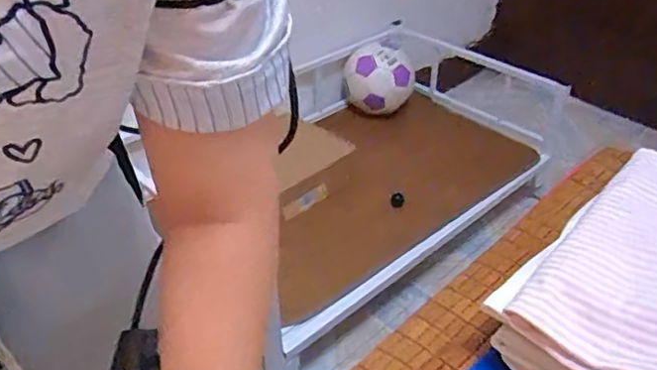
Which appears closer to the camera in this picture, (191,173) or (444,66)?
(191,173)

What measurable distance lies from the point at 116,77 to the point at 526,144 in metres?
1.569

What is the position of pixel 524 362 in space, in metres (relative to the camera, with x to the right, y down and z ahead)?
(0.187, 0.169, 0.548)

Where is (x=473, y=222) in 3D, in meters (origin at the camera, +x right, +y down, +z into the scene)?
(0.420, 0.109, 1.681)

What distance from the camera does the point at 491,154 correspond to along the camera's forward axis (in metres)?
1.743

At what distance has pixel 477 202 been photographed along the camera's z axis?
173.5 centimetres

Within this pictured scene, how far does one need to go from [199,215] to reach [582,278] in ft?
1.193

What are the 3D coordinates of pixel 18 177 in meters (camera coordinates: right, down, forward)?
(-0.134, -0.003, 0.265)

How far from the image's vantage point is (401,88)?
1672 millimetres

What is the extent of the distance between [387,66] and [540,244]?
0.948m

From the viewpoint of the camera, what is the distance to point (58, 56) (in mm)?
227

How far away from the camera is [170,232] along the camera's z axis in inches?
13.52

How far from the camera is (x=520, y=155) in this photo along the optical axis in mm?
1670

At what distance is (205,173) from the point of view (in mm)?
324

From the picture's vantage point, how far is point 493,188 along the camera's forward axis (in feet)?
5.634

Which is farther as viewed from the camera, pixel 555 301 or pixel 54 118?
pixel 555 301

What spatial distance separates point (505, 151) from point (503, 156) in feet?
0.053

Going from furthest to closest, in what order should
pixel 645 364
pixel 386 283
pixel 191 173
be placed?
pixel 386 283, pixel 645 364, pixel 191 173

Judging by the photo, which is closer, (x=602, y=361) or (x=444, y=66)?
(x=602, y=361)

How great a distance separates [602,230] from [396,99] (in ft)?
3.801

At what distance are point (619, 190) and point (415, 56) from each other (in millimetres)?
1337

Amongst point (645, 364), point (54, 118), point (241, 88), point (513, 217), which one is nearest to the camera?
point (54, 118)

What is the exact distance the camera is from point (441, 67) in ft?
6.021
